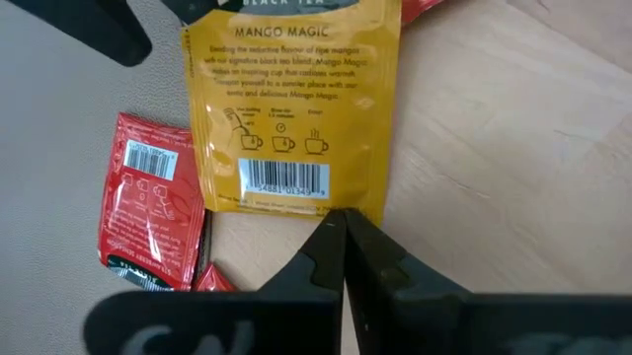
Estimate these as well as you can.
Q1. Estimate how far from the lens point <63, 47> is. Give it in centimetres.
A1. 14.9 centimetres

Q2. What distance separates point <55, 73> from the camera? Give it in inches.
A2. 6.0 inches

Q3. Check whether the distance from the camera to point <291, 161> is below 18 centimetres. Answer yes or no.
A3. Yes

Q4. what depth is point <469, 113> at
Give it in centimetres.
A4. 9.1 centimetres

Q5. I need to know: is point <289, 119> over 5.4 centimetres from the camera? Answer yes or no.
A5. Yes

